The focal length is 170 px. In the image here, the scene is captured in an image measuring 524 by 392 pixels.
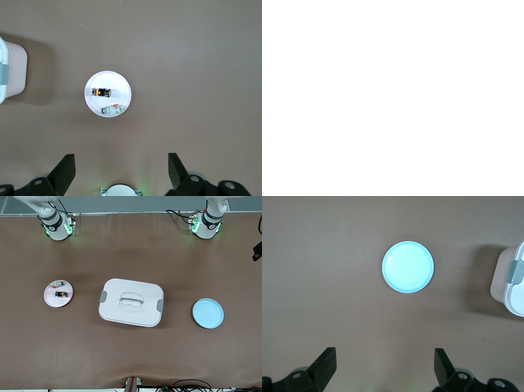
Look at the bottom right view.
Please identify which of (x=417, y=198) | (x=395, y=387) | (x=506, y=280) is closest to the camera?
(x=506, y=280)

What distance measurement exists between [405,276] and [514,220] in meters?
0.430

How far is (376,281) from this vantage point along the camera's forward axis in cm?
63.5

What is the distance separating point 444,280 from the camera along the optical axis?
622 millimetres

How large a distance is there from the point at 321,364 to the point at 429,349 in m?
0.606

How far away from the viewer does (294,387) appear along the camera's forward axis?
0.317 ft

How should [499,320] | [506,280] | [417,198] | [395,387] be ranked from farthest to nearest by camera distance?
[395,387], [499,320], [417,198], [506,280]

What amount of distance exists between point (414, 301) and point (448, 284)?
0.467 ft

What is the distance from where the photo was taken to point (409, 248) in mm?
599

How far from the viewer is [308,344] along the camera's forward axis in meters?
0.689

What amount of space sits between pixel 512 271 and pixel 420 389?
567 millimetres

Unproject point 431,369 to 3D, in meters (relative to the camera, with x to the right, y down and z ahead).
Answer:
(0.159, 0.311, 0.681)

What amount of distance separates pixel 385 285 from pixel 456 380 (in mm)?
547

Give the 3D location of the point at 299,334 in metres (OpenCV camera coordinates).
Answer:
(-0.382, 0.168, 0.684)

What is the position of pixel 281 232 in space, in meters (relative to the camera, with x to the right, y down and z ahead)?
(-0.416, -0.229, 0.624)

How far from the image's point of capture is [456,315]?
64.1cm

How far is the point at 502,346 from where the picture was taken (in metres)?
0.651

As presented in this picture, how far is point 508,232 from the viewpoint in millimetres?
584

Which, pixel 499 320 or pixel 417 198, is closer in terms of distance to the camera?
pixel 417 198

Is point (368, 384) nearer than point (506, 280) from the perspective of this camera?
No

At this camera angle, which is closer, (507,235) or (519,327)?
(507,235)

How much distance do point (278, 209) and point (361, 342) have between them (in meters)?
0.584

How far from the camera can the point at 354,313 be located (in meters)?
0.659
